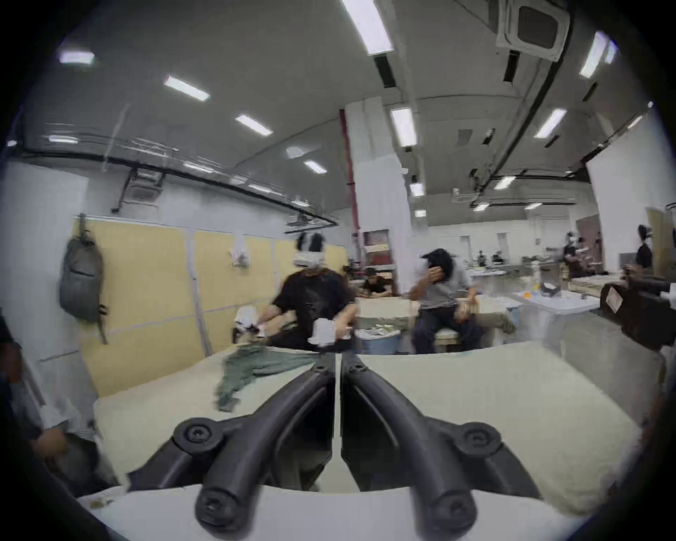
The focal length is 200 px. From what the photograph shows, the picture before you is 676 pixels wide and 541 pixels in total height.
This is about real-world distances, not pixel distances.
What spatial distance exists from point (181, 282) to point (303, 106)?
5397mm

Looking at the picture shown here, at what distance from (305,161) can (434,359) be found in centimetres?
796.7

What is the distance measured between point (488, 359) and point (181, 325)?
74.32 inches

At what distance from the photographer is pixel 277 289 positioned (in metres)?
2.173

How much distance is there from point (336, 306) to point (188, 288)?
1.121 meters

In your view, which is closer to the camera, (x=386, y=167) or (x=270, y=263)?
(x=270, y=263)

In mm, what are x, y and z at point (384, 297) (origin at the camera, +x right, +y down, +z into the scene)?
(728, 413, 3063)

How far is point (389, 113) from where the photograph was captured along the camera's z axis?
14.495ft

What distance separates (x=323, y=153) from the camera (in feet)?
21.402

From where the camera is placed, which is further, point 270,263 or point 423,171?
point 423,171

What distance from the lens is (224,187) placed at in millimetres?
5037

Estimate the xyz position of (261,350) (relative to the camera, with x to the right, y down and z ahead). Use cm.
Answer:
(-46.3, 48.5, 110.4)

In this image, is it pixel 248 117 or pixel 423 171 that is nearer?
pixel 248 117

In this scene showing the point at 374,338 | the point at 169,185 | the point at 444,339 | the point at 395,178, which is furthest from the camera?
the point at 169,185

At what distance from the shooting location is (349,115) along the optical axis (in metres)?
4.189

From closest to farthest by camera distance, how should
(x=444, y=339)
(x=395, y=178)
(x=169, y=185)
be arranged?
(x=444, y=339) < (x=395, y=178) < (x=169, y=185)

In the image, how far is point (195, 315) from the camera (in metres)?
1.244

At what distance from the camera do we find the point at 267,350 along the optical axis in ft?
3.697

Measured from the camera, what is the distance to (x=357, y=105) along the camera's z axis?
13.432ft

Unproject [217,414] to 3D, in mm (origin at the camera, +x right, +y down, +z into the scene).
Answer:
(-454, 540, 535)

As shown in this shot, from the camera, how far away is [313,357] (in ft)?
3.460

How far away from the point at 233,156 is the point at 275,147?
5.525 ft

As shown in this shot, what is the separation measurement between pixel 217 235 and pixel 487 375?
205.4 centimetres
